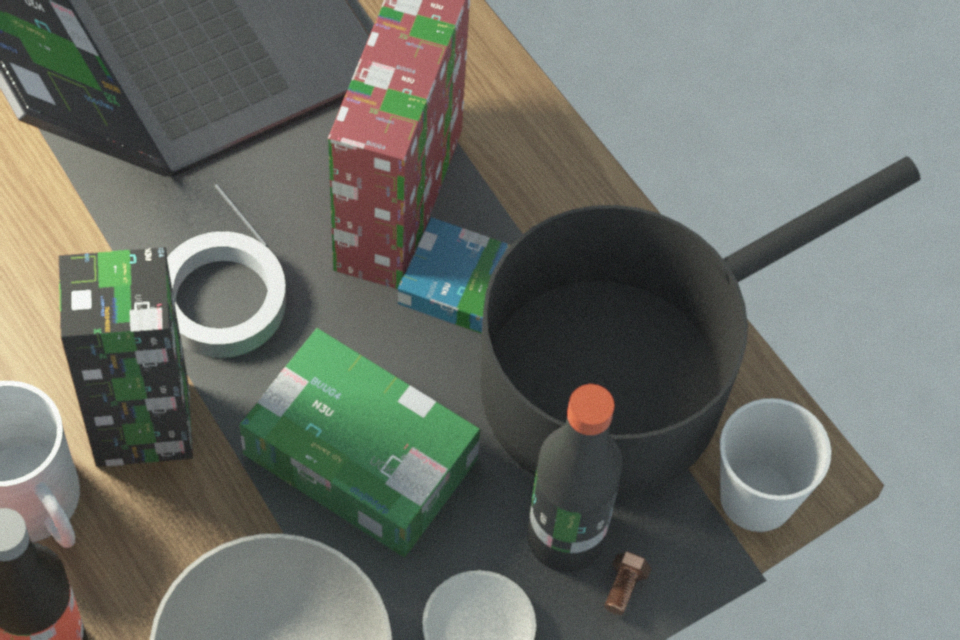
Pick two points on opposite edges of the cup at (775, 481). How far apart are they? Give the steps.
Physical span ≈ 10.1 cm
Edge pixels: (775, 399), (775, 527)
Span in pixels = 527 - 399 = 128 px
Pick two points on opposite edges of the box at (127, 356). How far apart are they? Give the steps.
Physical span ≈ 8.5 cm
Edge pixels: (68, 366), (182, 347)
Span in pixels = √((182 - 68)² + (366 - 347)²) = 116 px
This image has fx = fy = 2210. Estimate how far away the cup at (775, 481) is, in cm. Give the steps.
Depth = focal length × physical span / span in pixels = 2210 × 10.1 / 128 = 174.4 cm
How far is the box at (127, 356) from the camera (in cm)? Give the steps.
Depth = focal length × physical span / span in pixels = 2210 × 8.5 / 116 = 161.9 cm
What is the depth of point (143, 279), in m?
1.547
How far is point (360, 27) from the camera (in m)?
1.905
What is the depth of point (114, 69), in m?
1.874
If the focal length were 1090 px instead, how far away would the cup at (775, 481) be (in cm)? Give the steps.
Depth = focal length × physical span / span in pixels = 1090 × 10.1 / 128 = 86.0 cm
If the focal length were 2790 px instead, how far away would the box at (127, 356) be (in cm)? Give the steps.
Depth = focal length × physical span / span in pixels = 2790 × 8.5 / 116 = 204.4 cm
